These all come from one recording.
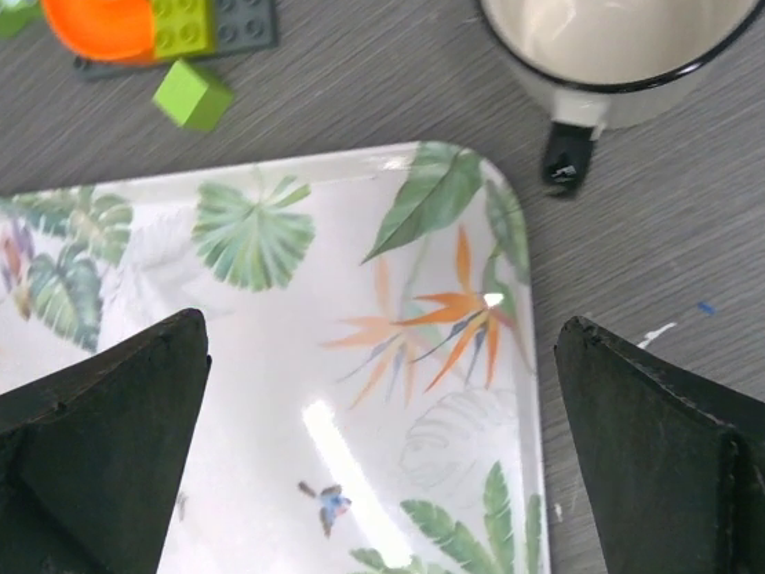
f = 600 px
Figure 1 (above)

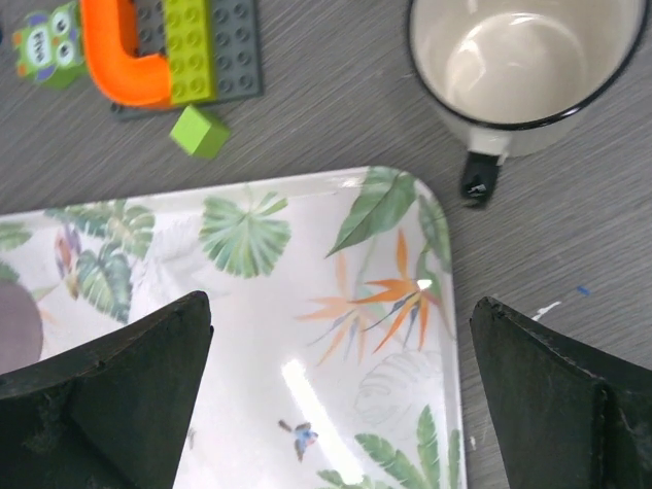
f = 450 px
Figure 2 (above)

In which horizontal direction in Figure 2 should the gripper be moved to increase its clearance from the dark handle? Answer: left
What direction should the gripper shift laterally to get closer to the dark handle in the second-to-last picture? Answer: right
